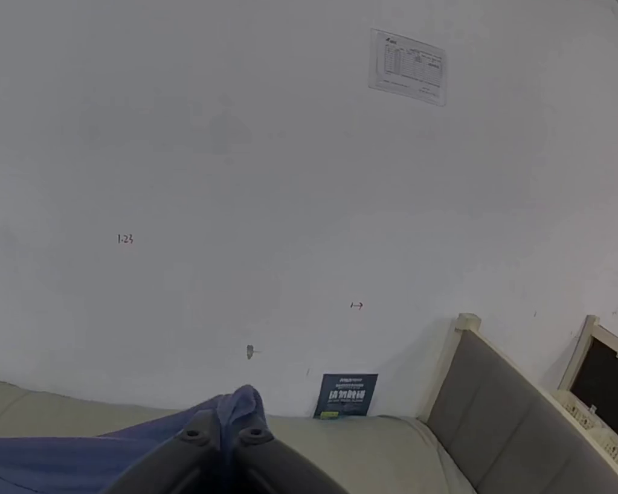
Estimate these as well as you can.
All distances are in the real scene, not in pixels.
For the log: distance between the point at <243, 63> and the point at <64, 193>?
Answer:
about 21.0 in
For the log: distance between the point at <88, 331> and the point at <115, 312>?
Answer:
about 4.1 in
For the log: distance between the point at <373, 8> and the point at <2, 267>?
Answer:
about 47.5 in
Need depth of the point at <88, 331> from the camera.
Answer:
about 29.9 in
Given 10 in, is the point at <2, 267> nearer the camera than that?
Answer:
no
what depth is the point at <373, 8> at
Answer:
about 30.0 in
